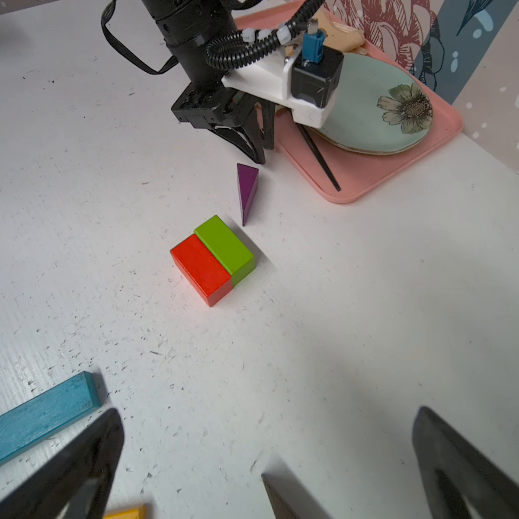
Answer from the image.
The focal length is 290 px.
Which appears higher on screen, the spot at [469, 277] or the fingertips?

The spot at [469, 277].

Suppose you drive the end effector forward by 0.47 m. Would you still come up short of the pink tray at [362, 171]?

No.

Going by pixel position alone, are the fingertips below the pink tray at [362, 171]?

Yes.

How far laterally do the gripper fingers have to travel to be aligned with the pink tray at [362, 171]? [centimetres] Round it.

Right by 12 cm.

